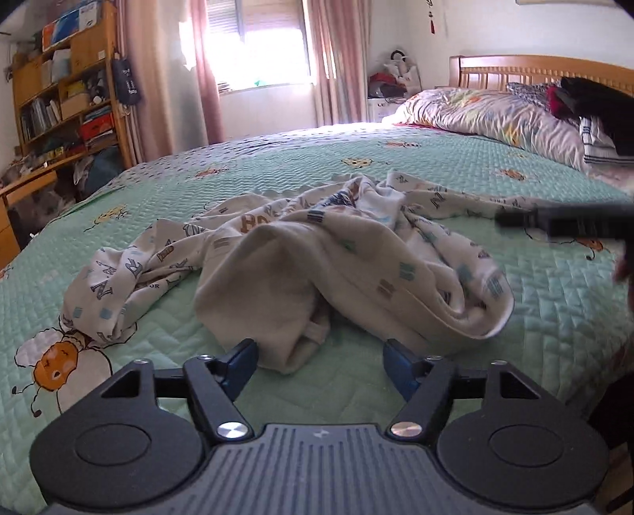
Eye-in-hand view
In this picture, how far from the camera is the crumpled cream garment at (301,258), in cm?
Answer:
18.2cm.
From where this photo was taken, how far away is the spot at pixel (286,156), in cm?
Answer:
I'd say 80.8cm.
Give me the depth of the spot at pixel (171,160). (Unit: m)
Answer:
Approximately 1.229m.
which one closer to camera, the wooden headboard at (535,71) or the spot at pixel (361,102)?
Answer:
The wooden headboard at (535,71) is closest.
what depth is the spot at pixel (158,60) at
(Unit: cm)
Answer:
160.0cm.
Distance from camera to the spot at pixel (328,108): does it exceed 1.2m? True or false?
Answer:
true
